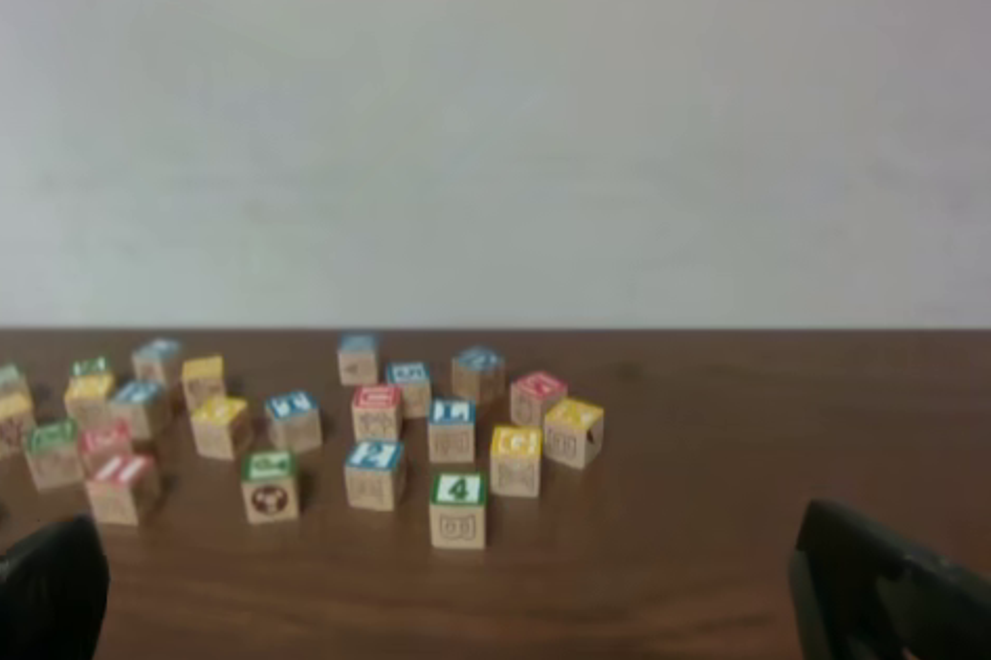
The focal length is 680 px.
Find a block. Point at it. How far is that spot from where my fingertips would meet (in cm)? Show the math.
Where the fingertips would meet: pixel (433, 575), depth ≈ 9.5 cm
Block: pixel (457, 499), depth ≈ 37.3 cm
Forward = object depth - fingertip depth = 37.3 - 9.5 = 27.8 cm
Right of the fingertips ≈ 1.3 cm
Down from the fingertips ≈ 6.1 cm
Straight-line distance = √(forward² + right² + down²) = √(27.8² + 1.3² + 6.1²) = 28.5 cm
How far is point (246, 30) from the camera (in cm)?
55.4
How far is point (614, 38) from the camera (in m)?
0.534
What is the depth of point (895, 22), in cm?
51.4
